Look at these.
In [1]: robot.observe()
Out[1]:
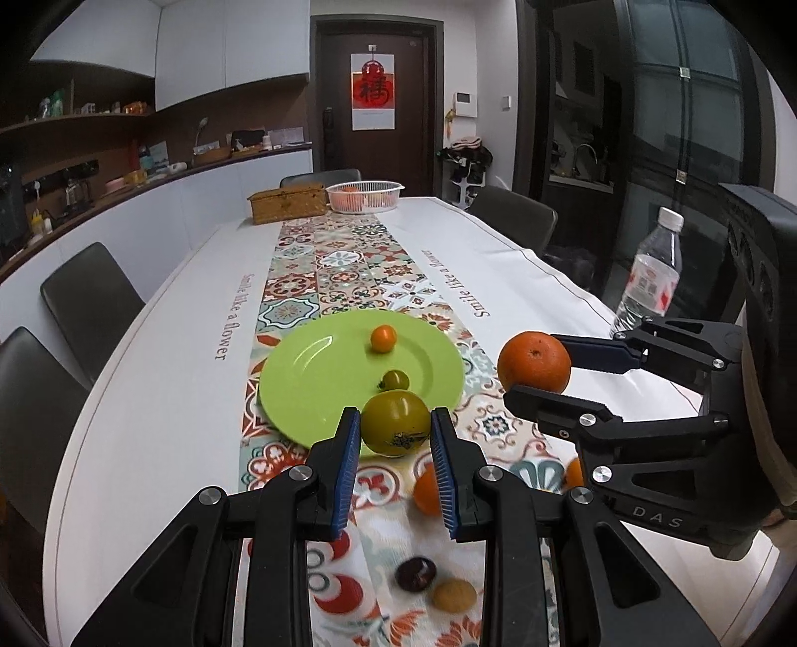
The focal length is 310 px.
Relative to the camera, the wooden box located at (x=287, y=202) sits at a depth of 0.88 metres.
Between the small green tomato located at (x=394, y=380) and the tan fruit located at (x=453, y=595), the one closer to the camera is the tan fruit.
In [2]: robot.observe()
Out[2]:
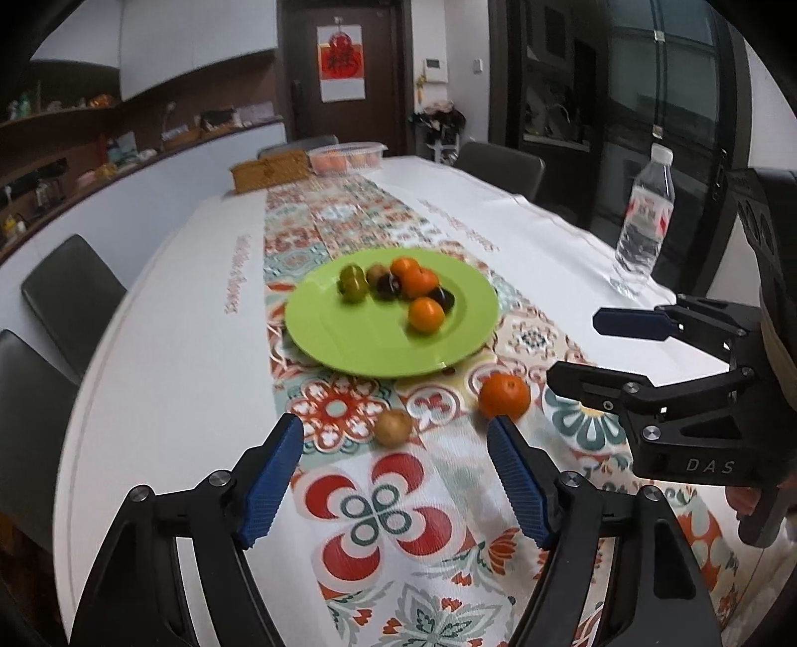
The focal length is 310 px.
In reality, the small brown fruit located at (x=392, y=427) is 0.03 metres wide.
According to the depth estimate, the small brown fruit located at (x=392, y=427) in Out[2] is 0.20 metres from the camera.
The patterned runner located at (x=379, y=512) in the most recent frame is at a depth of 0.17 metres.
